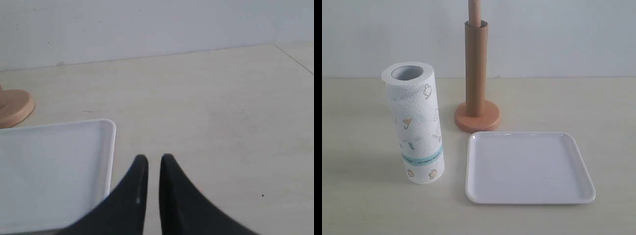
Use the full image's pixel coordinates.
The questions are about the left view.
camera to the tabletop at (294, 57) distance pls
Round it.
The z-distance from the camera to the tabletop at (294, 57) is 23 in.
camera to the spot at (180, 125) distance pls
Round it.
The z-distance from the camera to the spot at (180, 125) is 16 in.
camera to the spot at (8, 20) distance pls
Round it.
The z-distance from the camera to the spot at (8, 20) is 23 in.
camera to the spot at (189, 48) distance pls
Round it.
The z-distance from the camera to the spot at (189, 48) is 26 in.
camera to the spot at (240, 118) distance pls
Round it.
The z-distance from the camera to the spot at (240, 118) is 17 in.
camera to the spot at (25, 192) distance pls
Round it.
The z-distance from the camera to the spot at (25, 192) is 13 in.
